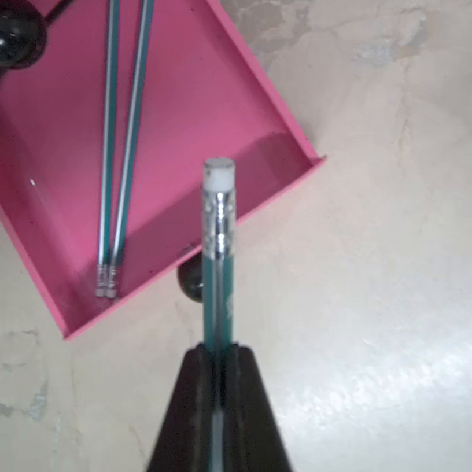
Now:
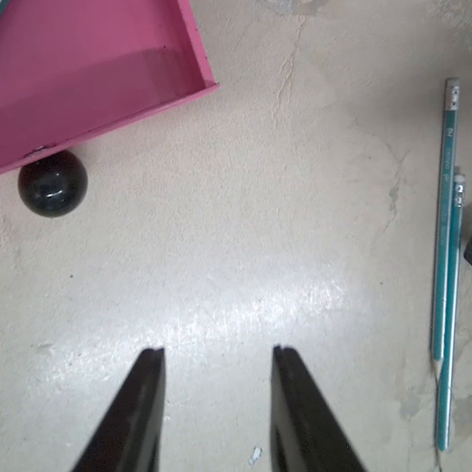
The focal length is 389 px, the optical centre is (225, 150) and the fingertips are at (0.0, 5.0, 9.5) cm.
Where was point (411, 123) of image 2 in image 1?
out of view
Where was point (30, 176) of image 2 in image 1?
[185, 271]
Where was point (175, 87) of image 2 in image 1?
[289, 167]
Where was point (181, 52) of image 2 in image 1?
[287, 134]
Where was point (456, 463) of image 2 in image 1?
out of view
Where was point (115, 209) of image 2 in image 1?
[262, 284]
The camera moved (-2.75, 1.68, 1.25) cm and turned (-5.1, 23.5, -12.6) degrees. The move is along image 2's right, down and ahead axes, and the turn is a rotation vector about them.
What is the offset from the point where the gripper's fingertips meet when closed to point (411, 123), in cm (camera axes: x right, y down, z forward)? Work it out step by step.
Same point in image 1: out of view, so can't triangulate
Estimated depth ≈ 24.0 cm
Right of the camera = (x − centre x) × depth ÷ focal length = (411 − 225) × 24.0 ÷ 389 = 11.5 cm
Down from the camera = (y − centre y) × depth ÷ focal length = (123 − 150) × 24.0 ÷ 389 = -1.7 cm
From the fingertips = (right, down, depth) − fingertips = (11.5, -1.7, 24.0) − (0.0, 5.0, 9.5) = (11.5, -6.7, 14.5) cm
Between the fingers? no
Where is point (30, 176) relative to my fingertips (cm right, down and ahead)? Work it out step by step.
Same point in image 1: (185, 271)
Lens distortion: small
With the camera's turn undone = (185, 271) rotated by (5.1, -23.5, 12.6) degrees = (-16, 217)
Disparity in x = -16 − 30 = -46 px
Pixels from centre = -16 − 225 = -241 px
Depth = (focal length × move right − pixels from centre × move ahead) ÷ disparity = (389 × (-2.75) − (-241) × 1.25) ÷ (-46) = (-1069.75 − (-301.25)) ÷ (-46) = -768.5 ÷ (-46) = 16.7 cm
Right of the camera = (x − centre x) × depth ÷ focal length = (30 − 225) × 16.7 ÷ 389 = -8.4 cm
Down from the camera = (y − centre y) × depth ÷ focal length = (176 − 150) × 16.7 ÷ 389 = 1.1 cm
From the fingertips = (right, down, depth) − fingertips = (-8.4, 1.1, 16.7) − (0.0, 5.0, 9.5) = (-8.4, -3.9, 7.2) cm
Between the fingers? no
